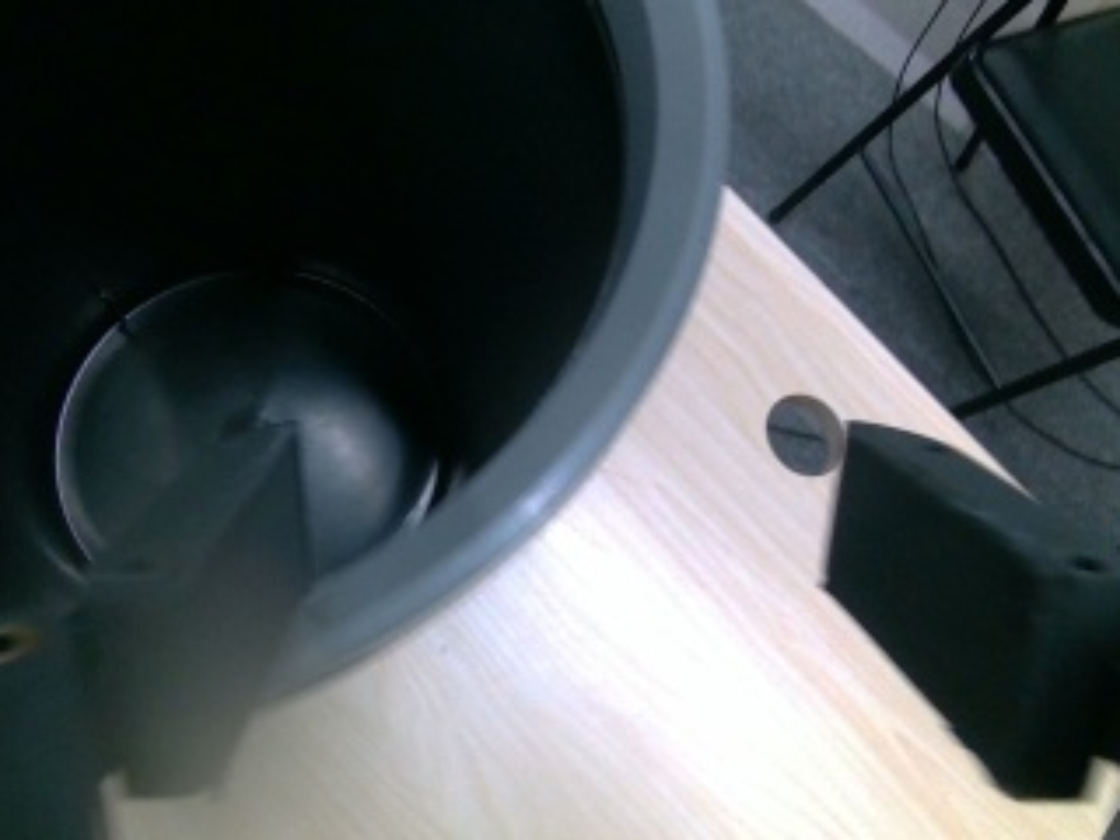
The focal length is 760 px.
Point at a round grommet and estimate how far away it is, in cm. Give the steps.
Position in the image: (799, 428)
Edge pixels: (806, 397), (806, 474)
Apparent size = 474 - 397 = 77 px
Physical size ≈ 4.8 cm
Distance from the camera = focal length × physical size / apparent size = 760 × 4.8 / 77 = 47.4 cm
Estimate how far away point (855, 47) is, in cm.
145.5
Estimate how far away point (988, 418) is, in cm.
125.9
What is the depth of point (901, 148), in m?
1.392
